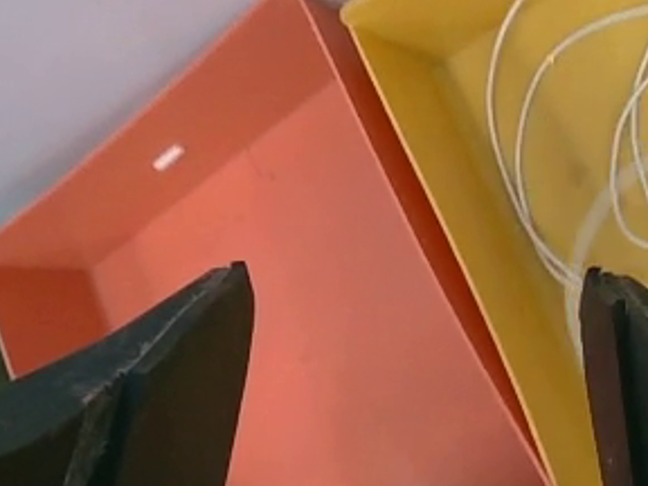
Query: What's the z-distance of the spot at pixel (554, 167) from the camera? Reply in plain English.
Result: Roughly 30.3 centimetres.
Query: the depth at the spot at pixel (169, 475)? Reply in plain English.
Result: Maybe 11.0 centimetres.
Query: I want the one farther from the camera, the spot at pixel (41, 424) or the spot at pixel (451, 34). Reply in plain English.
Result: The spot at pixel (451, 34) is further.
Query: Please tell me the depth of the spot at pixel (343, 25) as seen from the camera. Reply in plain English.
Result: 31.2 centimetres.
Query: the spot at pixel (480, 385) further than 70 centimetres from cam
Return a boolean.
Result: false
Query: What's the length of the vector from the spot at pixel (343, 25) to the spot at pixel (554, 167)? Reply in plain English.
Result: It's about 9.0 centimetres.
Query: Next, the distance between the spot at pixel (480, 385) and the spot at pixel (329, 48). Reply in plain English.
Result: Around 13.0 centimetres, point to point.
